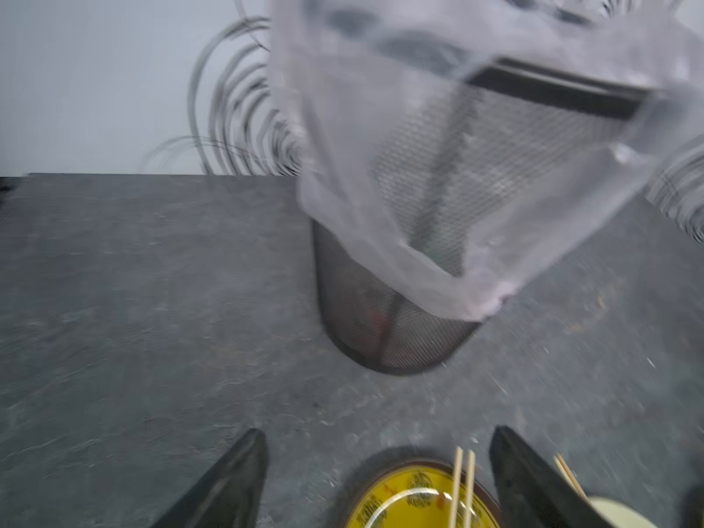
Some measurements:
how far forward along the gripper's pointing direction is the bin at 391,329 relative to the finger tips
It's 13.0 cm.
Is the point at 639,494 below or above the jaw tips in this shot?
In the shot, the point at 639,494 is below the jaw tips.
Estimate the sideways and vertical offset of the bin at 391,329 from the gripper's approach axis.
It's 1.2 cm to the right and 6.2 cm down.
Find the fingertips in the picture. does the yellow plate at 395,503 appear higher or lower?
The yellow plate at 395,503 is lower in the picture.
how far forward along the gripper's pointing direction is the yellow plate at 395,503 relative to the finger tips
It's 6.7 cm.
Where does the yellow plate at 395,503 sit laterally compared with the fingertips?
Probably 1.5 cm to the right.
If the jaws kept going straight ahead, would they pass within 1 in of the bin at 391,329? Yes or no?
no
